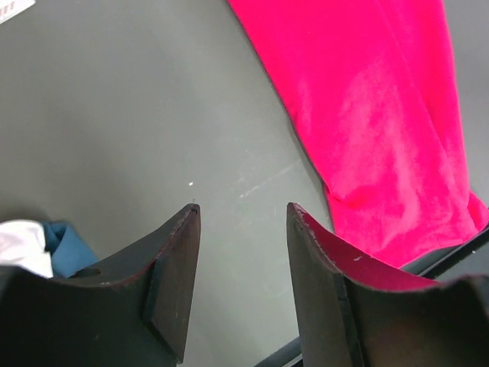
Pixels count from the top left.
Q1. Q: how far are the fingertips from the cloth @ column 350, row 42? Give it in inches.
A1. Roughly 10.4 inches

